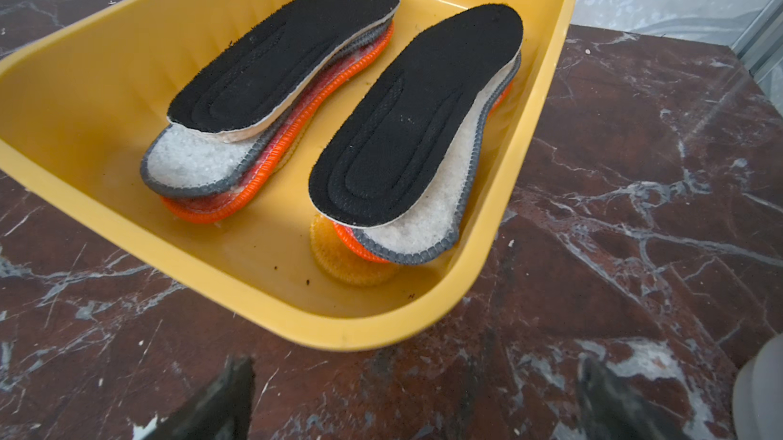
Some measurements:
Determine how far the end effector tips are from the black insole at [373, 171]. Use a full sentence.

The distance separating the black insole at [373, 171] from the fingertips is 10.2 cm.

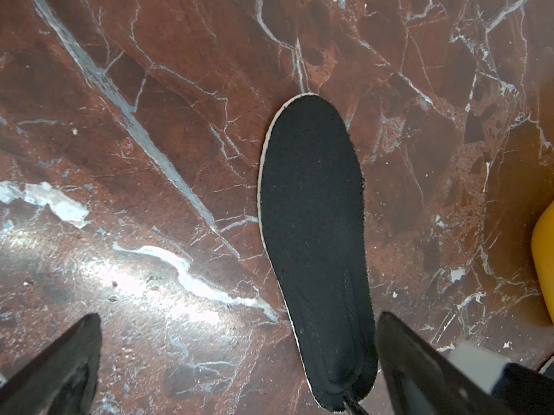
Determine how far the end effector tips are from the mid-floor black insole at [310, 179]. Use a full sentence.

The distance separating the mid-floor black insole at [310, 179] from the fingertips is 10.8 cm.

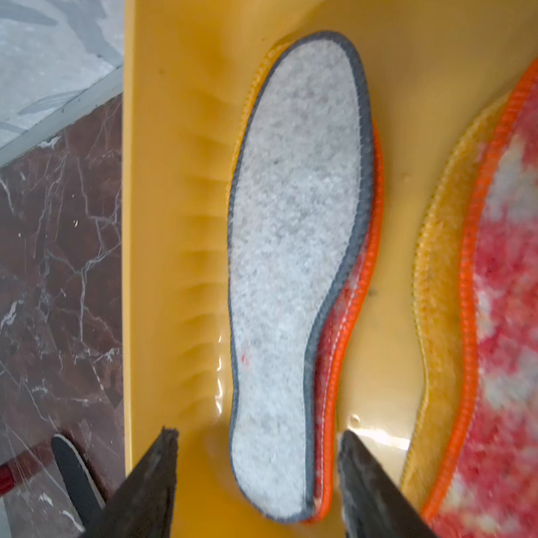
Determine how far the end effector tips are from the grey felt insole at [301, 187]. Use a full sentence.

The distance separating the grey felt insole at [301, 187] from the fingertips is 10.7 cm.

